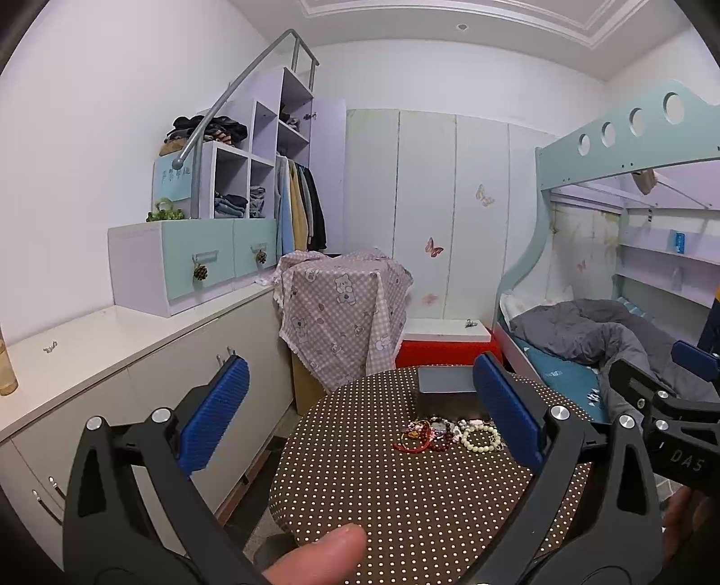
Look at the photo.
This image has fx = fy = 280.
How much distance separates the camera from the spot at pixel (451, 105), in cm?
162.0 cm.
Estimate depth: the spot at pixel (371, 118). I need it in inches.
67.6 in.
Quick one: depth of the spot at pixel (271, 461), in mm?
1060 mm.
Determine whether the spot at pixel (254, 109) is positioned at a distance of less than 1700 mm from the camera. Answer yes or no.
Yes.
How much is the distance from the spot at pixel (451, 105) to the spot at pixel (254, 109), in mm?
1351 mm.
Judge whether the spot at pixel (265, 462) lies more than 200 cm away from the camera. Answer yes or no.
No.
